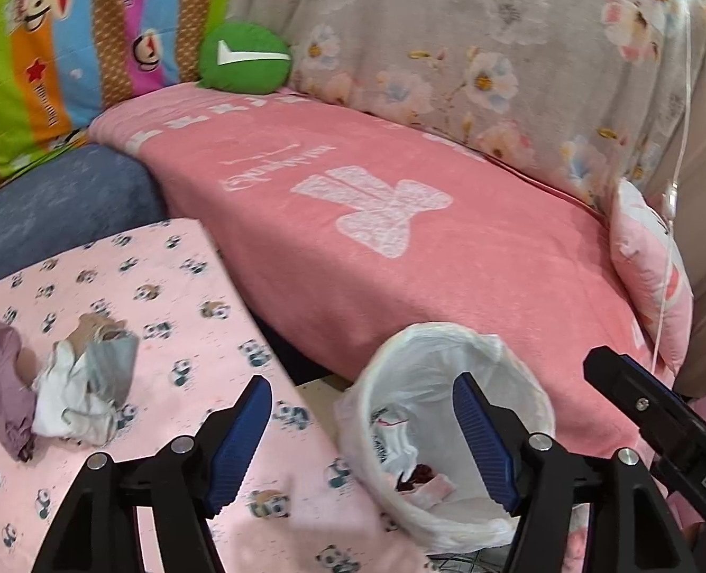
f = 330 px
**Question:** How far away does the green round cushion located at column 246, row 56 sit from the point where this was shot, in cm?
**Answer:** 89.4cm, roughly.

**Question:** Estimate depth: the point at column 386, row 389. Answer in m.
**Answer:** That's 0.441m.

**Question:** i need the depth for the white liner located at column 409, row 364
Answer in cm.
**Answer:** It's about 39.8cm away.

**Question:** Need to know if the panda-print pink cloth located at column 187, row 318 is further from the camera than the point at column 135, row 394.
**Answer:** yes

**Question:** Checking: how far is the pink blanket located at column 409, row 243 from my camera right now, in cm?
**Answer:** Depth: 46.4cm.

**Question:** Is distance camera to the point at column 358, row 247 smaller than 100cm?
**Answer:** yes

